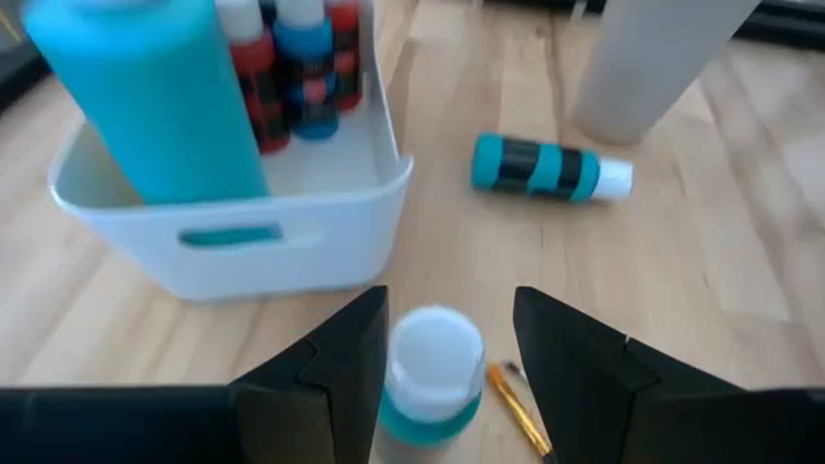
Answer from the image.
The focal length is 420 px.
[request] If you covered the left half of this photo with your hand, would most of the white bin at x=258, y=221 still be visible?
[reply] no
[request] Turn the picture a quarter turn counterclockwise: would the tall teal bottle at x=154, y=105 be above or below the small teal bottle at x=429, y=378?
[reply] below
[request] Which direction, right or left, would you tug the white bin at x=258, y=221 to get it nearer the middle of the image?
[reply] right
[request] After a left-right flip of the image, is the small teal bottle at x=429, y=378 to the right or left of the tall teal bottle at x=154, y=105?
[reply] left
